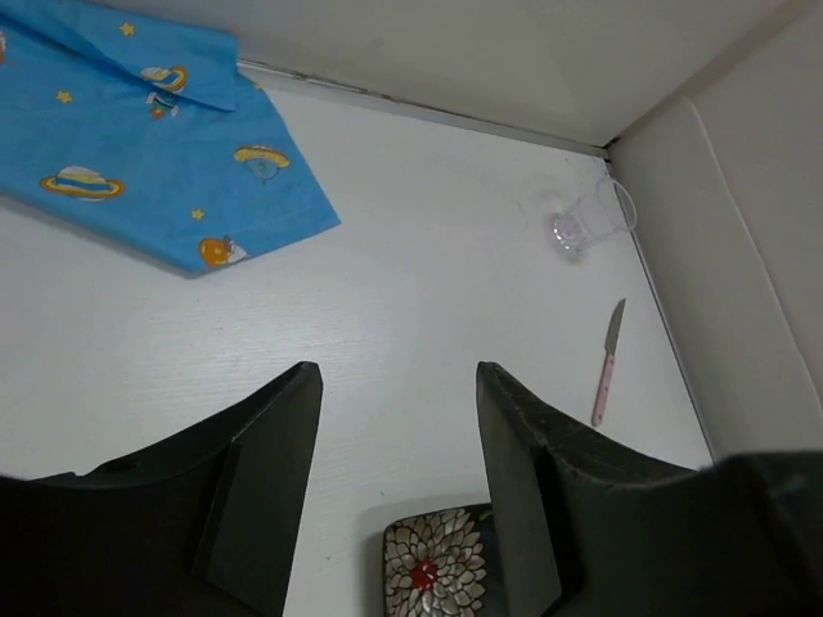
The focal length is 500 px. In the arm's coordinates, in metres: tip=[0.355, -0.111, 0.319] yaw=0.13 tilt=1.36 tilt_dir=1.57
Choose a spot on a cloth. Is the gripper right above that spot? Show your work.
Cloth: at (138, 138)
Spot straight below the gripper: (201, 480)
Gap right in the picture ≈ -0.104 m
Gap up in the picture ≈ 0.284 m
Picture right, in the arm's axes = (cos(yaw), sin(yaw)) = (cos(0.13), sin(0.13)) = (0.992, 0.130)
Picture up, in the arm's axes = (-sin(yaw), cos(yaw)) = (-0.130, 0.992)
Move = gap right × picture right + gap up × picture up = -0.104 × (0.992, 0.130) + 0.284 × (-0.130, 0.992) = (-0.140, 0.268) m
New position = tip + move = (0.355, -0.111) + (-0.140, 0.268) = (0.215, 0.157) m
Distance to move = √((-0.140)² + 0.268²) = 0.302 m
Lined up (within 0.02 m)? 0.302 ≥ 0.02, so no
